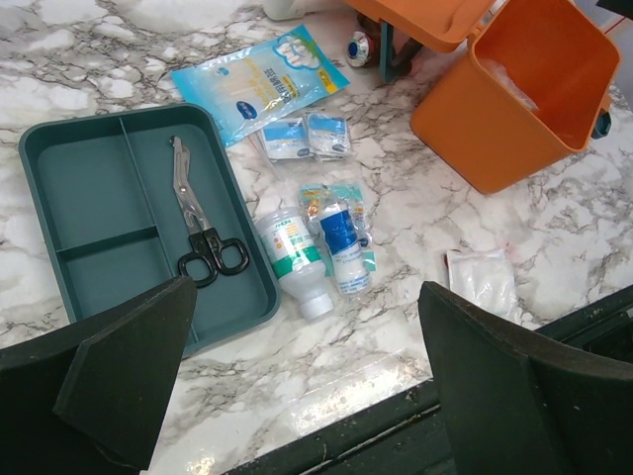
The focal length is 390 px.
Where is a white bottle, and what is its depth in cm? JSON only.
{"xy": [289, 244], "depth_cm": 33.7}
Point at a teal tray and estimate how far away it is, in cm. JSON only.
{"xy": [100, 170], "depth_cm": 34.0}
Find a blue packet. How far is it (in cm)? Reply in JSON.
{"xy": [249, 88], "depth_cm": 41.9}
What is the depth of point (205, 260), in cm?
34.6
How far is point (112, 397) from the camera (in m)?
0.092
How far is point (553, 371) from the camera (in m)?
0.063
